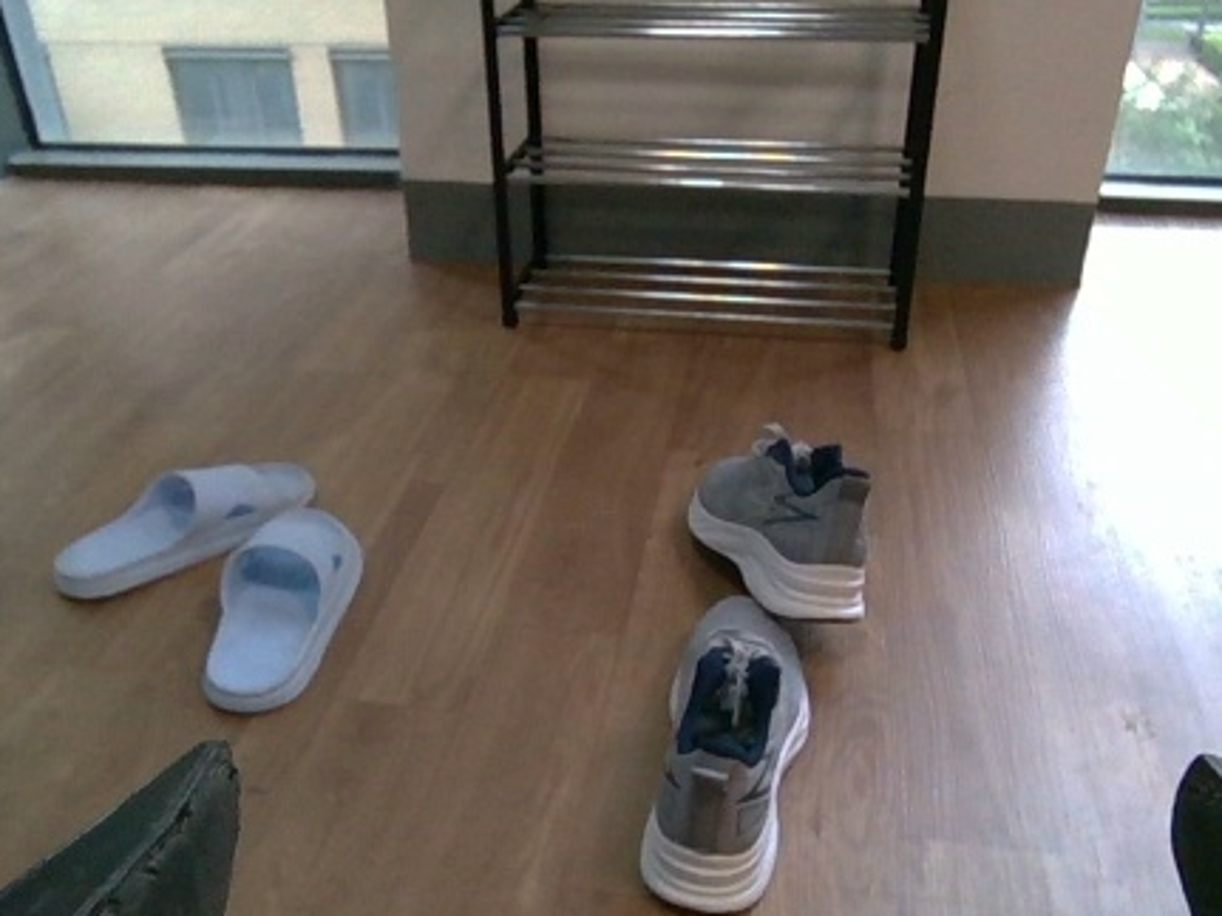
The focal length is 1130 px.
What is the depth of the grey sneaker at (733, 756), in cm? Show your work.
Physical span ≈ 7.4 cm
Edges: (673, 742), (783, 769)
Span in pixels = √((783 - 673)² + (769 - 742)²) = 113 px
Distance from the camera = focal length × physical span / span in pixels = 1130 × 7.4 / 113 = 74.0 cm
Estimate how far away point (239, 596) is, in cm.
94.5
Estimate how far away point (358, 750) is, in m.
0.83
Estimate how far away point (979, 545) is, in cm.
104.1
